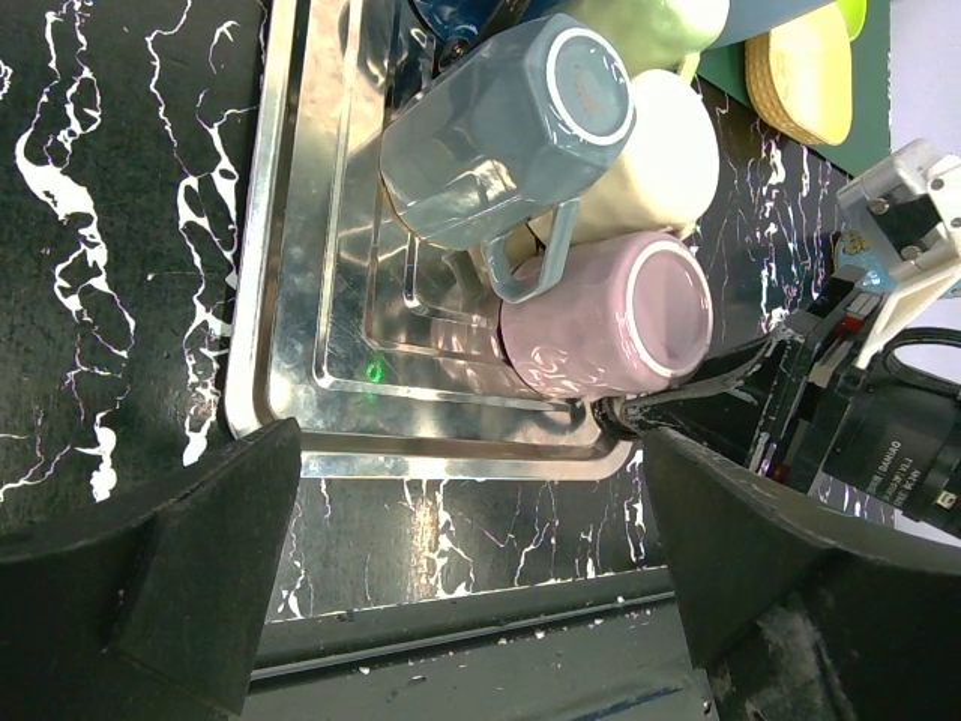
Input: Rotate this image 180 degrees: would the pink mug @ (608, 322) then appear lower than the grey-blue mug @ (496, 135)?
a: yes
b: no
Output: b
Input: A list of the two items meant to run from right to left was accidentally written left to right. Which item heads that mistaken list, the grey-blue mug @ (496, 135) or the cream mug @ (661, 167)?
a: the cream mug
b: the grey-blue mug
Output: b
Input: If someone pokes the right side of the grey-blue mug @ (496, 135) from the camera's perspective, does it slide closer or farther with respect to the cream mug @ (661, 167)?
a: farther
b: closer
Output: a
